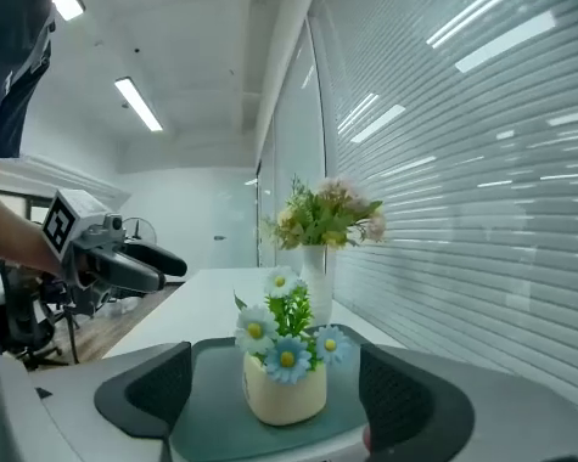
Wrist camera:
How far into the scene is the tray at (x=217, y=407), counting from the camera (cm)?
14.6
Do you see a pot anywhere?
yes
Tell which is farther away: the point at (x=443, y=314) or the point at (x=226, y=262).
point at (x=226, y=262)
